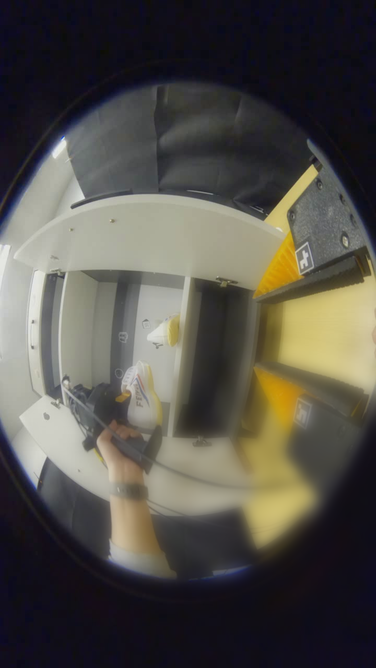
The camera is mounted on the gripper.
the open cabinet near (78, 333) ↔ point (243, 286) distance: 66.6 centimetres
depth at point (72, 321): 45.4 centimetres
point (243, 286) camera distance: 40.2 centimetres
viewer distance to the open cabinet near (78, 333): 50.4 centimetres
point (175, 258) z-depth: 29.8 centimetres
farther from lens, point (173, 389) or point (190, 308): point (190, 308)
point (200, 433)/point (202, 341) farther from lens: point (202, 341)
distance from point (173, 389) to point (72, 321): 47.3 centimetres
